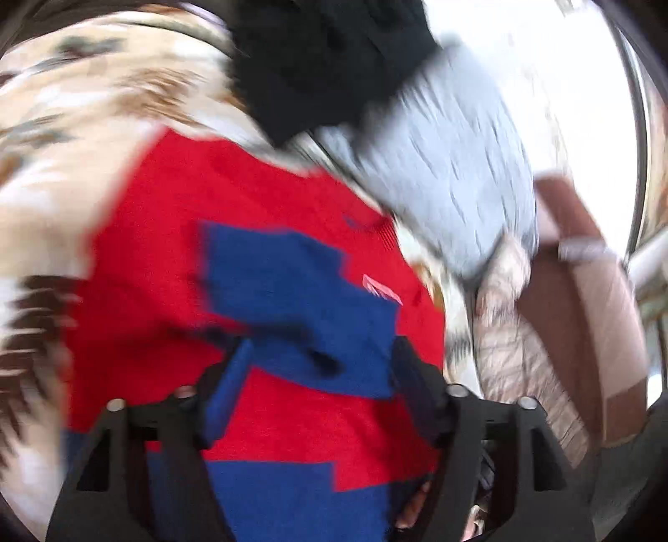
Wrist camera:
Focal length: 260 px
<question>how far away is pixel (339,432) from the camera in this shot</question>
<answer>0.189m.</answer>
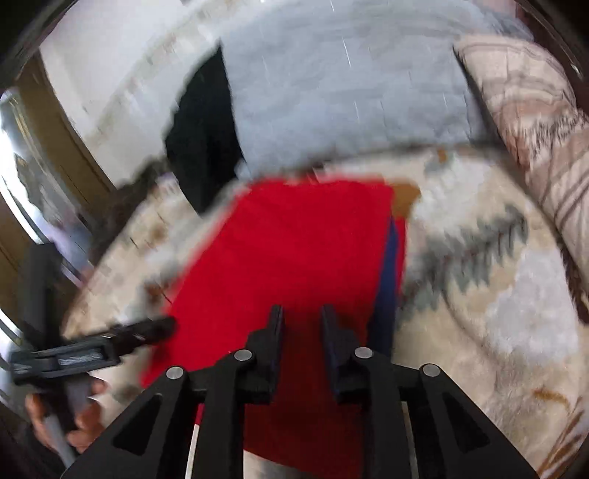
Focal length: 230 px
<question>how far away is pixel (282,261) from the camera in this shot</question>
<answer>0.178m.</answer>
